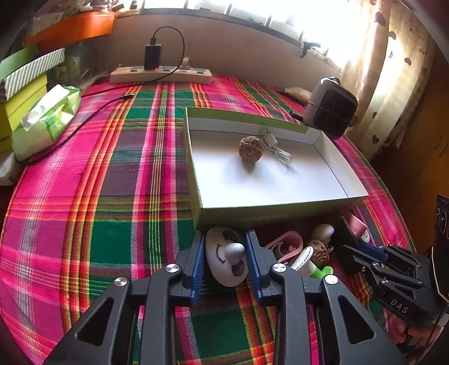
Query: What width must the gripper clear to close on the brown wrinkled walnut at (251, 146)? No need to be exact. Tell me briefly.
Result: 3 centimeters wide.
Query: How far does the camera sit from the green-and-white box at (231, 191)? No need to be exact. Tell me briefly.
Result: That's 17 centimeters.
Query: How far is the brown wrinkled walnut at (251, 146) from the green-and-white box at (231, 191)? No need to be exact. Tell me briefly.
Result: That's roughly 6 centimeters.
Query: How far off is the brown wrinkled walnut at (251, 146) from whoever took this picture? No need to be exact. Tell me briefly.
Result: Estimated at 18 centimeters.
